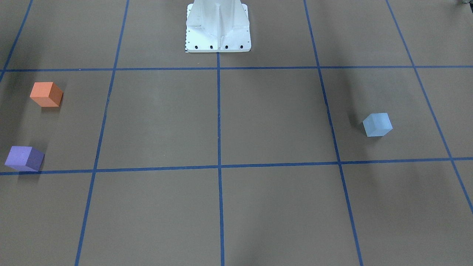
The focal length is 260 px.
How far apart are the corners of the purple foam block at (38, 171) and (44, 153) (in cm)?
5.7
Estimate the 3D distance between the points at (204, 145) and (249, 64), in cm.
37.9
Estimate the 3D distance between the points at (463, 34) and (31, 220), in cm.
179.4
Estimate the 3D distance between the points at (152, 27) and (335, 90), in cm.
78.6
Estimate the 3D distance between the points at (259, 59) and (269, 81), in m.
0.113
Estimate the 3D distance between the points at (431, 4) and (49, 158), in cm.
171.0
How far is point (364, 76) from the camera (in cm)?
101.5
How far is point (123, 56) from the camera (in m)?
0.999
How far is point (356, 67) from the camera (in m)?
1.033
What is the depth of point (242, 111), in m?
0.920
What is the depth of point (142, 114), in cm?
89.3
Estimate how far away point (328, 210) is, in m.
0.791
